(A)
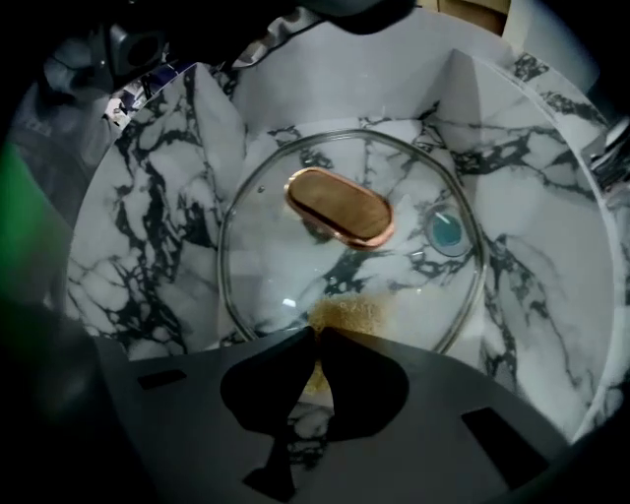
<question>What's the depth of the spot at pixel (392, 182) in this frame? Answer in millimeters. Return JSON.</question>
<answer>{"result_mm": 153}</answer>
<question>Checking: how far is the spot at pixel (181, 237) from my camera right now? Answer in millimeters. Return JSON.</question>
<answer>{"result_mm": 122}</answer>
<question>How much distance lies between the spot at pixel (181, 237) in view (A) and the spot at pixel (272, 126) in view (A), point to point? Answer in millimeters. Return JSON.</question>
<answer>{"result_mm": 234}</answer>
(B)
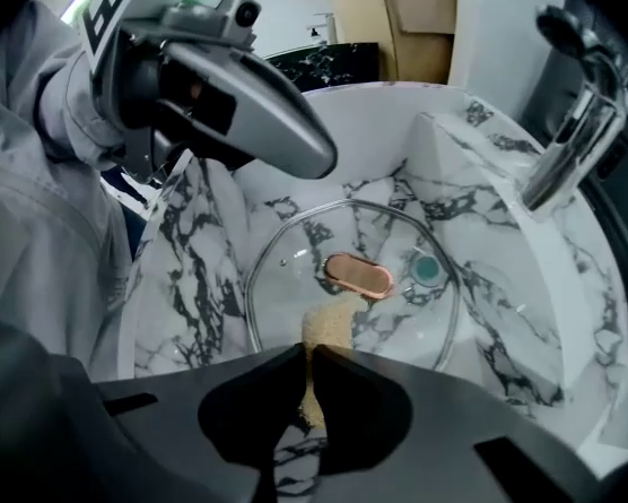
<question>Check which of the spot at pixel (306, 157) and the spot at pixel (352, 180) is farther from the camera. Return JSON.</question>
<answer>{"result": "spot at pixel (352, 180)"}</answer>
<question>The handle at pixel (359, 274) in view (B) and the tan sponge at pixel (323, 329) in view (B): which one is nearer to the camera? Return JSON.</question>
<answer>{"result": "tan sponge"}</answer>
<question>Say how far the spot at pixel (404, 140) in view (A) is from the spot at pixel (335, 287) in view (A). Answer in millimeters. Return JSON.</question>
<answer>{"result_mm": 222}</answer>
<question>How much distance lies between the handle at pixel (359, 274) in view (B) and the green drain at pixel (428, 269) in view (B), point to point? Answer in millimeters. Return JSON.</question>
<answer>{"result_mm": 138}</answer>
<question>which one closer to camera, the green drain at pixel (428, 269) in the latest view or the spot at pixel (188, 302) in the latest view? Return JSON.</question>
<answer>{"result": "spot at pixel (188, 302) in the latest view"}</answer>
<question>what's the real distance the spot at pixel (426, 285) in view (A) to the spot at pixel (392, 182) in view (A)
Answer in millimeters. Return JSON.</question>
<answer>{"result_mm": 120}</answer>
